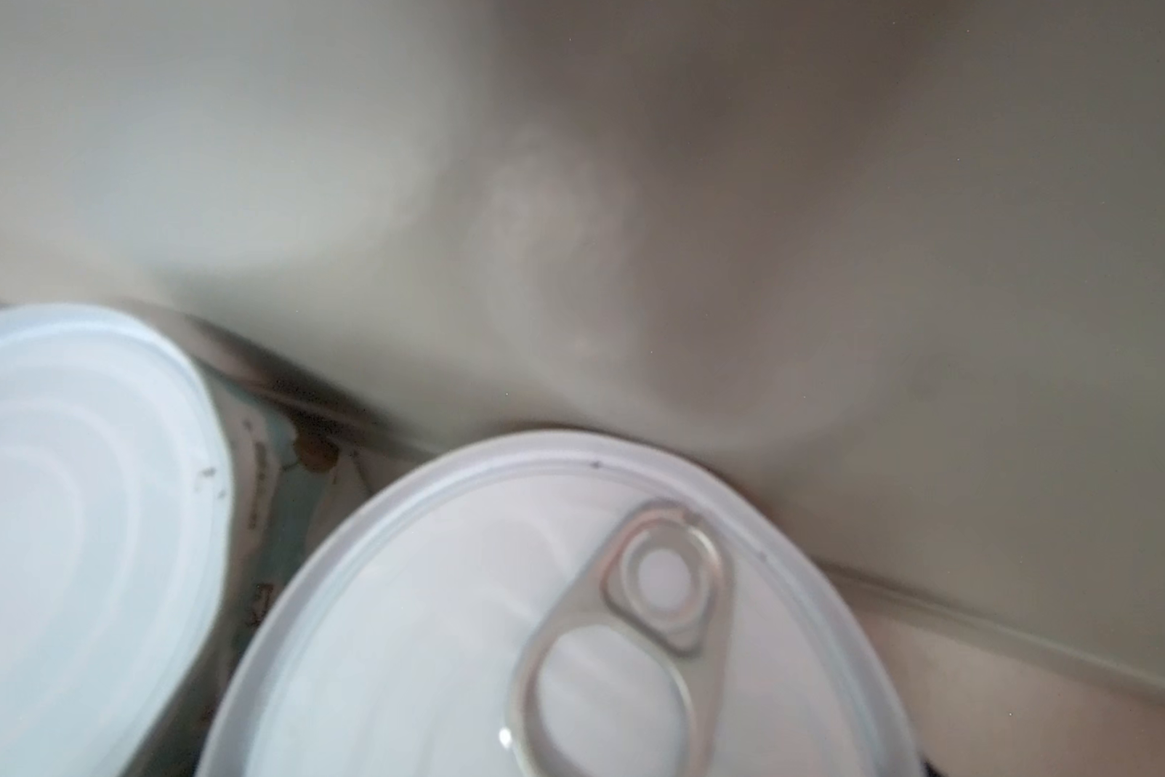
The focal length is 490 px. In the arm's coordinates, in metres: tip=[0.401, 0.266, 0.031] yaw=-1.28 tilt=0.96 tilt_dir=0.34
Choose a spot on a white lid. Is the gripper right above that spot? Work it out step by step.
White lid: at (54, 445)
Spot straight below the gripper: (540, 627)
Error right in the image ≈ -0.068 m
Error up in the image ≈ 0.023 m
Image right, in the arm's axes = (cos(yaw), sin(yaw)) = (cos(-1.28), sin(-1.28)) = (0.287, -0.958)
Image up, in the arm's axes = (-sin(yaw), cos(yaw)) = (0.958, 0.287)
Move = error right × image right + error up × image up = -0.068 × (0.287, -0.958) + 0.023 × (0.958, 0.287) = (0.003, 0.072) m
Target = tip + move = (0.401, 0.266) + (0.003, 0.072) = (0.404, 0.338) m
Length of the move = √(0.003² + 0.072²) = 0.072 m
Lined up (within 0.02 m)? 0.072 ≥ 0.02, so no
